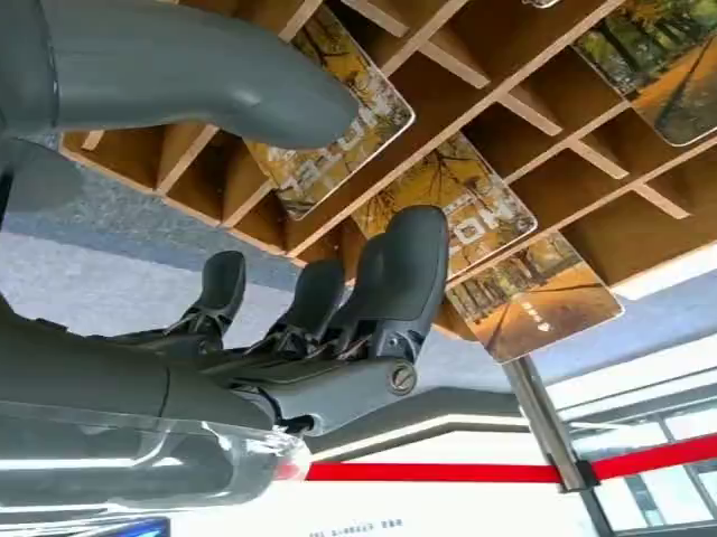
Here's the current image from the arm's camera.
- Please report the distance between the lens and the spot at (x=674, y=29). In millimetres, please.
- ~146 millimetres
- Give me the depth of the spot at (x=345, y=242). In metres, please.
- ~0.207 metres
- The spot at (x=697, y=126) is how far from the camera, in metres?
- ~0.143 metres
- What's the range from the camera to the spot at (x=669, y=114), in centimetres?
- ~14.6 centimetres
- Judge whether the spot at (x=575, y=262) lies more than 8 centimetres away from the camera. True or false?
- true
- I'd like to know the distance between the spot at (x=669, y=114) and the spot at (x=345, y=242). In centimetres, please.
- ~11.8 centimetres
